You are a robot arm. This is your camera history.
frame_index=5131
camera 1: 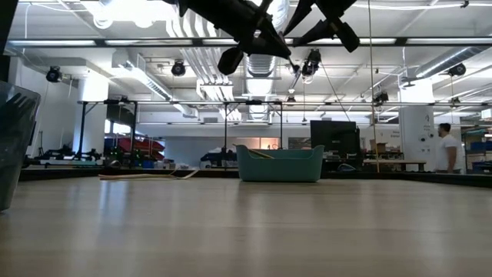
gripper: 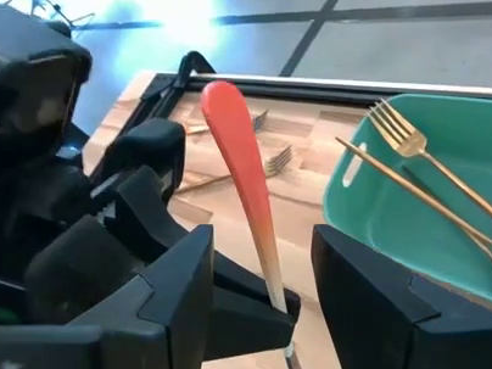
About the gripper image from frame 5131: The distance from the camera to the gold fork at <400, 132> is thirty-six centimetres.
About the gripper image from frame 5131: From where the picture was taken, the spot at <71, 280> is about eleven centimetres away.
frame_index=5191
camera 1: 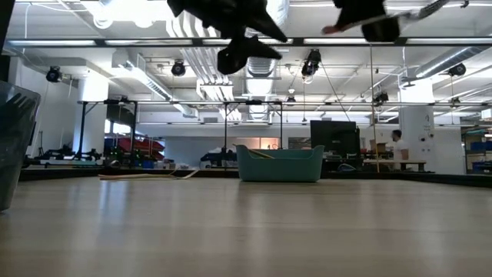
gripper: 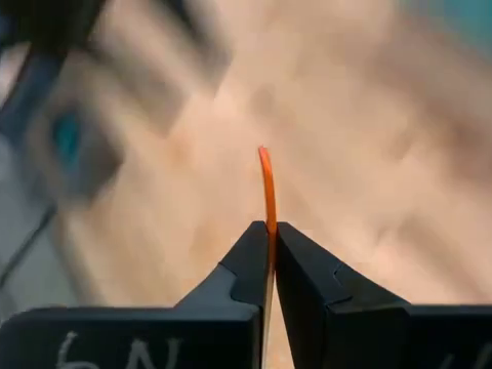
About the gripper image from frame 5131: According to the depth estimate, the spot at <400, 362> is seven centimetres from the camera.
